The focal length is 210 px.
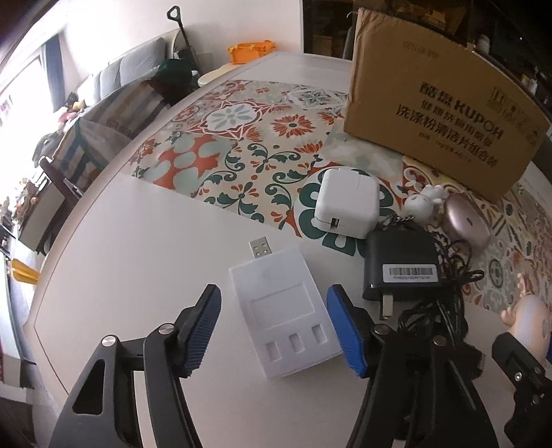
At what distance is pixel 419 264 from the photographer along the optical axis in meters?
0.108

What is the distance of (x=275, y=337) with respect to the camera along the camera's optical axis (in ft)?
0.364

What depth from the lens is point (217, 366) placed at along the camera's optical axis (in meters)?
0.118

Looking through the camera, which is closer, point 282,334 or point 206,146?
point 282,334

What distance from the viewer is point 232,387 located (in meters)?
0.110

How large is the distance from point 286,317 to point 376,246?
2.82 inches

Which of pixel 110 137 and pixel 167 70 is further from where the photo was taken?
pixel 167 70

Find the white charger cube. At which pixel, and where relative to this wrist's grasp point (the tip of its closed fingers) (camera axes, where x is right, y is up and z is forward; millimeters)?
(347, 203), offset (49, 55, 3)

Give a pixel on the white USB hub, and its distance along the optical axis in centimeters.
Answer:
(283, 310), 11.9 centimeters

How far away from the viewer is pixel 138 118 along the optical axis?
31.8cm

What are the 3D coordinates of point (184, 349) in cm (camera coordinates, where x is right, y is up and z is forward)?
(-3.4, -4.3, 6.6)

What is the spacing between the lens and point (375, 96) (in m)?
0.158

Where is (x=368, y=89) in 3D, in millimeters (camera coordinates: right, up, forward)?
(92, 140, 155)

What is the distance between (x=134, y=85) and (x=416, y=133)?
0.483 meters

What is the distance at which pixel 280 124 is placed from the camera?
0.782 feet

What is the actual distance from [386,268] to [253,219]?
10.7 centimetres

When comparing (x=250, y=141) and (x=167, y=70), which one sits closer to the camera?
(x=250, y=141)

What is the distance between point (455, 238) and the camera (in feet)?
0.444

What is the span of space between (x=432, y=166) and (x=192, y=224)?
263 mm

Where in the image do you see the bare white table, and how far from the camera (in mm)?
[145,262], 158 mm
